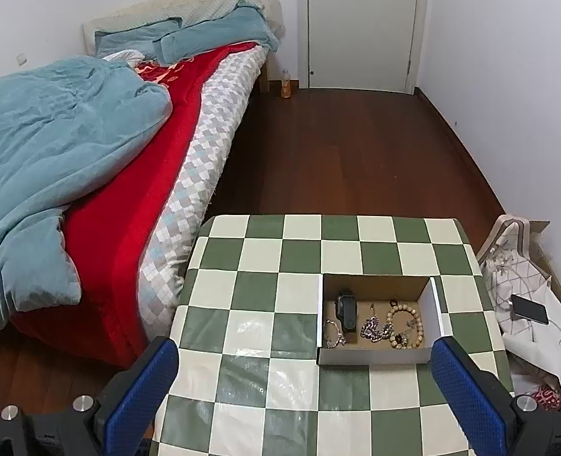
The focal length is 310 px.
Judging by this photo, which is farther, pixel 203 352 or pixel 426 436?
pixel 203 352

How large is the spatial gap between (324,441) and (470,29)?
1937 mm

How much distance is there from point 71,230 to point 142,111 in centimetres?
42.3

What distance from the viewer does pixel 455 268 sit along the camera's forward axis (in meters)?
0.525

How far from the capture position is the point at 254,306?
0.506 meters

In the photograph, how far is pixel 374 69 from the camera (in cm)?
210.3

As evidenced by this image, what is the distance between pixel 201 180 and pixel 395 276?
0.536m

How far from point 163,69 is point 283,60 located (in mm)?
994

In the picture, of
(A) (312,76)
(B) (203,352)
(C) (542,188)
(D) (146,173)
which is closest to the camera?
(B) (203,352)

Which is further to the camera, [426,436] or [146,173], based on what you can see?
[146,173]

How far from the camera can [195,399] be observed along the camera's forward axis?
0.396 metres

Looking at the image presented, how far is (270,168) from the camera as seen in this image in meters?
1.531

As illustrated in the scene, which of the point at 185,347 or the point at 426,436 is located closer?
the point at 426,436

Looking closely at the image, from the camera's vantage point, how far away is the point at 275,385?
40.9 centimetres

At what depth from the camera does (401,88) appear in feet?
7.203

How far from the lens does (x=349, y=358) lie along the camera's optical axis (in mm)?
399

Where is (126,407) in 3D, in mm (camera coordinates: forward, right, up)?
(71, -47, -51)

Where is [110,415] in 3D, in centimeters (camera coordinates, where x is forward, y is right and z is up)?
(6.4, -4.9, -5.1)

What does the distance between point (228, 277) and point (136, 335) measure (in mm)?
237

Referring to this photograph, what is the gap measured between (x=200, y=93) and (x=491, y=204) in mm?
1409

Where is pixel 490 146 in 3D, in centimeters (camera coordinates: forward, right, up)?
(123.2, 104.0, 43.1)

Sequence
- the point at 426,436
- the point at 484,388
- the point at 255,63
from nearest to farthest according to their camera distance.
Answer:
the point at 484,388 → the point at 426,436 → the point at 255,63

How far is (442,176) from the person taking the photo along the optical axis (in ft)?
4.762
